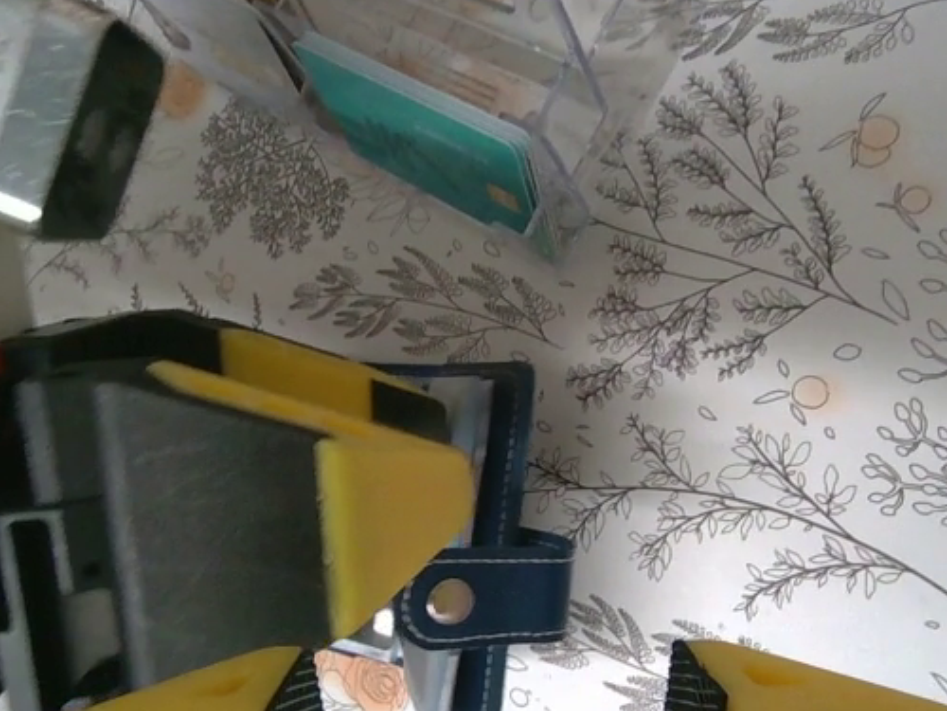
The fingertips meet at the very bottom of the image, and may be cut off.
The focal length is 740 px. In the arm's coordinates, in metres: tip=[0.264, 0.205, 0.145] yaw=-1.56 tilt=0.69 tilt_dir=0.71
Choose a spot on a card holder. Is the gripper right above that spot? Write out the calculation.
Card holder: pixel (519, 567)
Going straight down, the gripper lands at: (708, 547)
Gap right in the picture ≈ -0.027 m
Gap up in the picture ≈ 0.002 m
Picture right, in the arm's axes = (cos(yaw), sin(yaw)) = (cos(-1.56), sin(-1.56)) = (0.011, -1.000)
Picture up, in the arm's axes = (-sin(yaw), cos(yaw)) = (1.000, 0.011)
Move = gap right · picture right + gap up · picture up = -0.027 · (0.011, -1.000) + 0.002 · (1.000, 0.011) = (0.002, 0.027) m
Goal = tip + move = (0.264, 0.205) + (0.002, 0.027) = (0.266, 0.232) m
Distance to move = √(0.002² + 0.027²) = 0.027 m
Lined up (within 0.02 m)? 0.027 ≥ 0.02, so no
